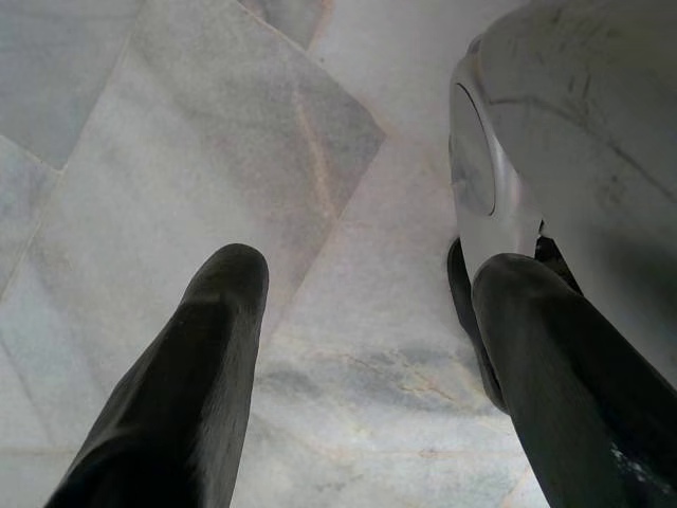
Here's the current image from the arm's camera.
<question>the surface at (470, 73) or the surface at (605, 193) nearer to camera</question>
<answer>the surface at (605, 193)</answer>
<question>How far apart, point to point, are the surface at (470, 73) and the surface at (605, 193)?</question>
<answer>approximately 10.4 centimeters</answer>
<question>Is the surface at (455, 268) less than 34 centimeters out from the lens? Answer yes or no.</question>
<answer>no</answer>
